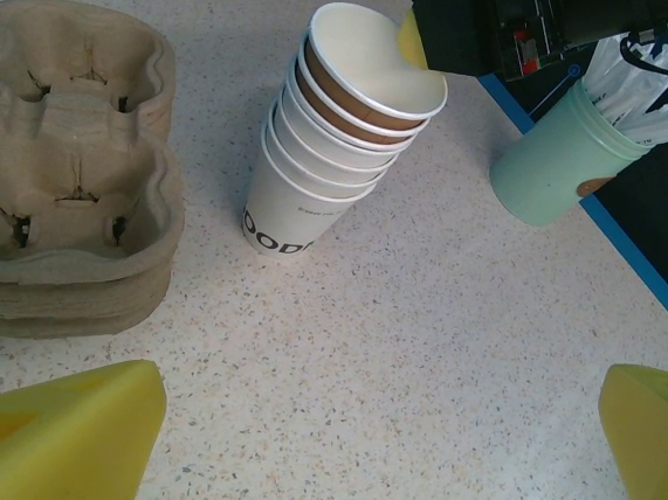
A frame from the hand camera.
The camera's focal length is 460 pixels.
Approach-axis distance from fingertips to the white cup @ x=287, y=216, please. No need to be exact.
22 cm
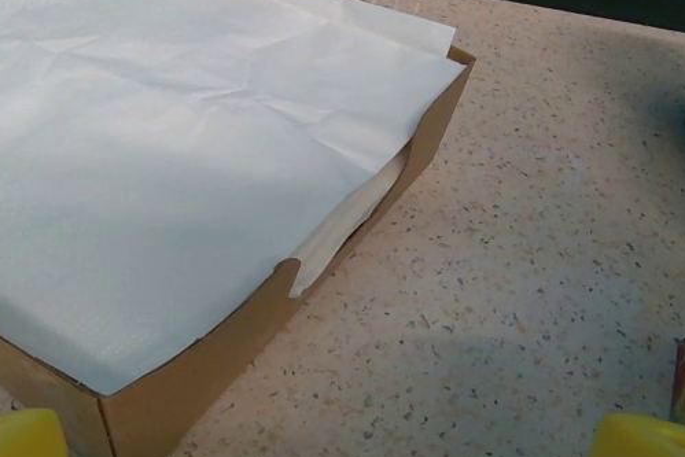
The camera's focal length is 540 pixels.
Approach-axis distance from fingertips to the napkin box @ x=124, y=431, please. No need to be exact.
2 cm
